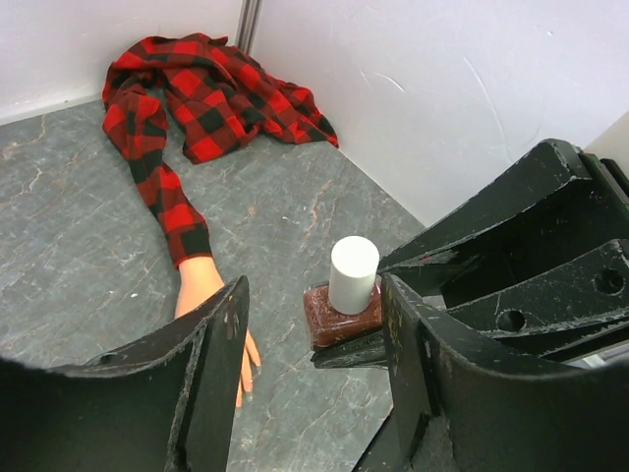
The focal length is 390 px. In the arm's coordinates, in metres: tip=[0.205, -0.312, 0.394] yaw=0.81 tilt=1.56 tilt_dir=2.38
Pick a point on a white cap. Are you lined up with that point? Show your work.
White cap: at (355, 253)
Going straight down, the gripper lands at: (315, 285)
Error right in the picture ≈ 0.003 m
Error up in the picture ≈ -0.005 m (measured parallel to the ground, though from here the point appears above the landing spot)
Picture right, in the arm's axes = (cos(yaw), sin(yaw)) = (cos(0.81), sin(0.81)) = (0.689, 0.724)
Picture up, in the arm's axes = (-sin(yaw), cos(yaw)) = (-0.724, 0.689)
Move = error right · picture right + error up · picture up = 0.003 · (0.689, 0.724) + (-0.005) · (-0.724, 0.689) = (0.006, -0.001) m
Target = tip + move = (0.205, -0.312) + (0.006, -0.001) = (0.211, -0.313) m
Length of the move = √(0.006² + (-0.001)²) = 0.006 m
Lined up (within 0.02 m)? 0.006 < 0.02, so yes
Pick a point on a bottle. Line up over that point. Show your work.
Bottle: at (341, 307)
Going straight down, the gripper lands at: (315, 285)
Error right in the picture ≈ 0.009 m
Error up in the picture ≈ -0.009 m
Picture right, in the arm's axes = (cos(yaw), sin(yaw)) = (cos(0.81), sin(0.81)) = (0.689, 0.724)
Picture up, in the arm's axes = (-sin(yaw), cos(yaw)) = (-0.724, 0.689)
Move = error right · picture right + error up · picture up = 0.009 · (0.689, 0.724) + (-0.009) · (-0.724, 0.689) = (0.013, 0.000) m
Target = tip + move = (0.205, -0.312) + (0.013, 0.000) = (0.218, -0.312) m
Length of the move = √(0.013² + 0.000²) = 0.013 m
Already lined up (within 0.02 m)? 0.013 < 0.02, so yes
